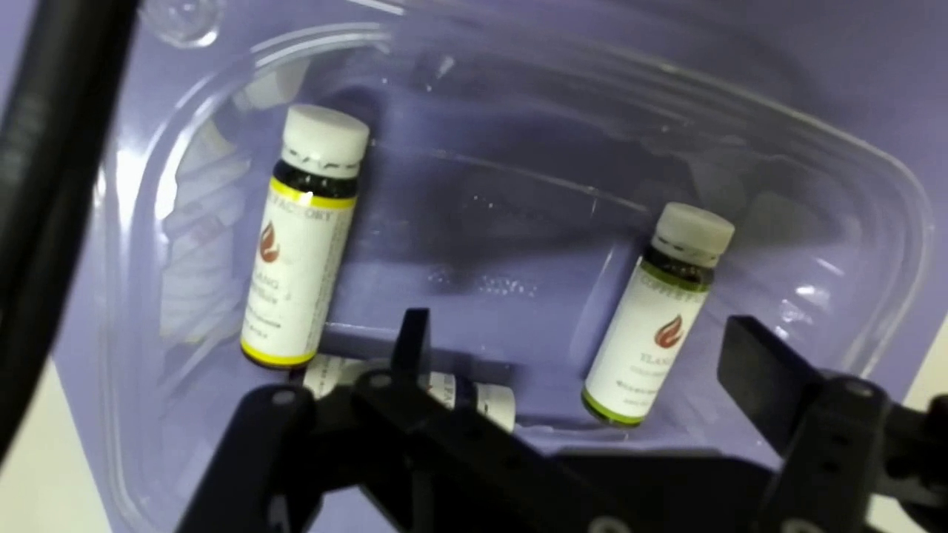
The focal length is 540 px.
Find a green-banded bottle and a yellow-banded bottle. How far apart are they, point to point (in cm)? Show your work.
Green-banded bottle: at (652, 326), depth ≈ 17.6 cm
Yellow-banded bottle: at (301, 259), depth ≈ 15.8 cm
Gap across the image ≈ 11.0 cm
Depth gap = 17.6 - 15.8 = 1.8 cm
Distance = √(gap across the image² + depth gap²) = √(11.0² + 1.8²) = 11.1 cm
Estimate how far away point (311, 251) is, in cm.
15.8
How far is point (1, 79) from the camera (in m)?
0.148
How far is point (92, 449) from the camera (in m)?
0.204
